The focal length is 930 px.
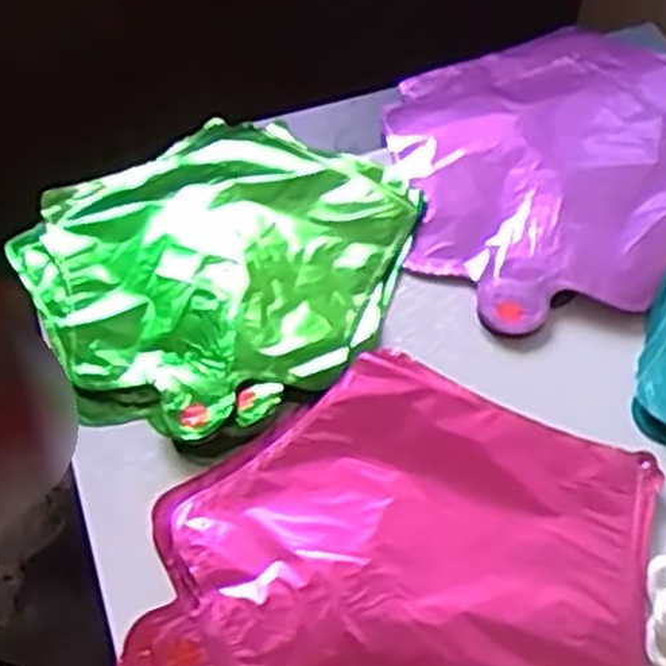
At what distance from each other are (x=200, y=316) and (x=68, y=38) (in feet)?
2.149

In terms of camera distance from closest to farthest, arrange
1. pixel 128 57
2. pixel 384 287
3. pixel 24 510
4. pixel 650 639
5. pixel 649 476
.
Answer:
pixel 650 639 → pixel 649 476 → pixel 384 287 → pixel 24 510 → pixel 128 57

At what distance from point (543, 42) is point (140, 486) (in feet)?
1.586

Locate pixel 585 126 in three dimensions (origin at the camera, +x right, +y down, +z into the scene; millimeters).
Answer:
(180, -148, 669)

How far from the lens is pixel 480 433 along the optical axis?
1.712 ft

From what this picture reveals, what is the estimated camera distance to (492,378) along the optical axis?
1.803 feet

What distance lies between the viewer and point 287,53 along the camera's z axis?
119.1 cm

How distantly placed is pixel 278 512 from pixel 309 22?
32.50 inches

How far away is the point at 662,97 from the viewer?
2.278 feet

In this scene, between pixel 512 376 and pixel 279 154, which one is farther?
pixel 279 154

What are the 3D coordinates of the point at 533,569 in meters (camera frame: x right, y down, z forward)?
(0.102, 0.121, 0.475)

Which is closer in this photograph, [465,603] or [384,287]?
[465,603]

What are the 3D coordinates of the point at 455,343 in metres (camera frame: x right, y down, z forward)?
(0.075, 0.006, 0.570)

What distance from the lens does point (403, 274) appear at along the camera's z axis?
0.598 meters

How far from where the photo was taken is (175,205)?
25.01 inches

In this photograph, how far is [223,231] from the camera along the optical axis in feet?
2.000

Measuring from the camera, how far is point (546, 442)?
518mm

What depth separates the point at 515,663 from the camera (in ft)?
1.462

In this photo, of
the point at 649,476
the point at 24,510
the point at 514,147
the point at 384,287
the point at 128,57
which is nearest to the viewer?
the point at 649,476

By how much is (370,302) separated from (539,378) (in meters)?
0.113

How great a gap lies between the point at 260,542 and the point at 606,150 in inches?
14.59

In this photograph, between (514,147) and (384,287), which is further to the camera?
(514,147)

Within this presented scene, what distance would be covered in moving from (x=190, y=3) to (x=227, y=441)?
72.3 centimetres
